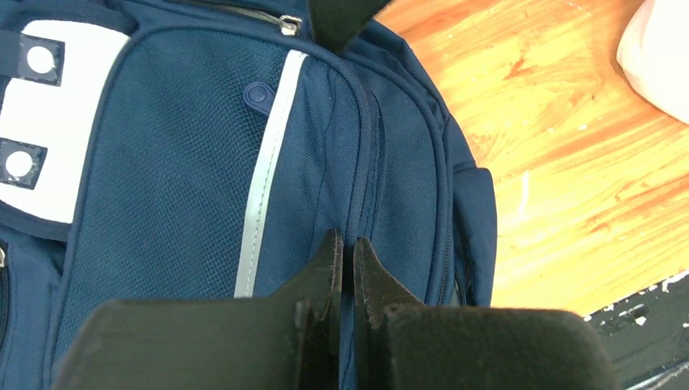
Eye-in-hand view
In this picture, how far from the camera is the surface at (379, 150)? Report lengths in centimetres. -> 16 centimetres
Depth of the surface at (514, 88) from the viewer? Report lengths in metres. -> 0.28 metres
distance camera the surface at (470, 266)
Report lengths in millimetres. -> 228 millimetres
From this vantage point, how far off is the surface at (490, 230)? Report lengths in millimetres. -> 228 millimetres
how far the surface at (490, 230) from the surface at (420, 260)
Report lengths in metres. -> 0.08 metres
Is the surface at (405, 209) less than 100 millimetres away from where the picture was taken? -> no
